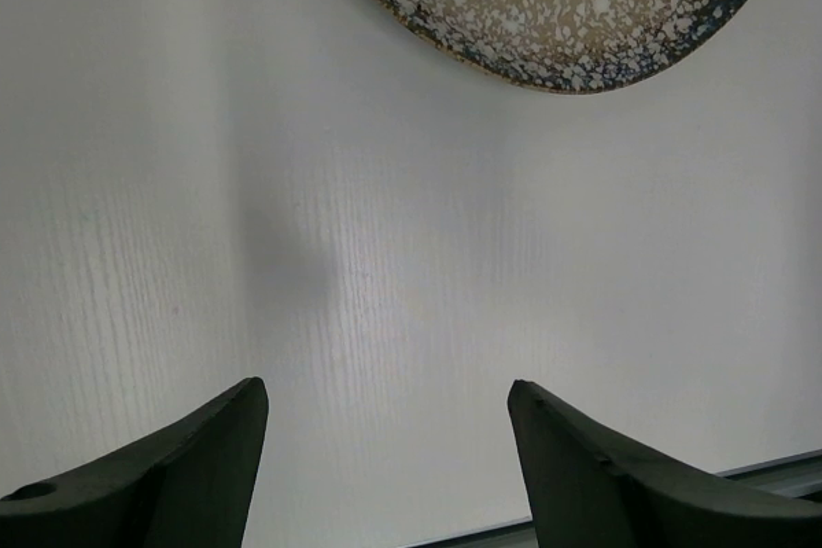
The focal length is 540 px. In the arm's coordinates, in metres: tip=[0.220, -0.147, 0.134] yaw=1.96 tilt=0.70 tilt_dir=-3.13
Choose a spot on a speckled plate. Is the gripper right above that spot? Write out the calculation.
Speckled plate: pixel (559, 41)
Going straight down, the gripper lands at: (321, 310)
Gap right in the picture ≈ 0.116 m
Gap up in the picture ≈ 0.130 m
Picture right, in the arm's axes = (cos(yaw), sin(yaw)) = (cos(1.96), sin(1.96)) = (-0.379, 0.925)
Picture up, in the arm's axes = (-sin(yaw), cos(yaw)) = (-0.925, -0.379)
Move = gap right · picture right + gap up · picture up = 0.116 · (-0.379, 0.925) + 0.130 · (-0.925, -0.379) = (-0.164, 0.058) m
New position = tip + move = (0.220, -0.147) + (-0.164, 0.058) = (0.056, -0.089) m
Length of the move = √((-0.164)² + 0.058²) = 0.174 m
Lined up (within 0.02 m)? 0.174 ≥ 0.02, so no
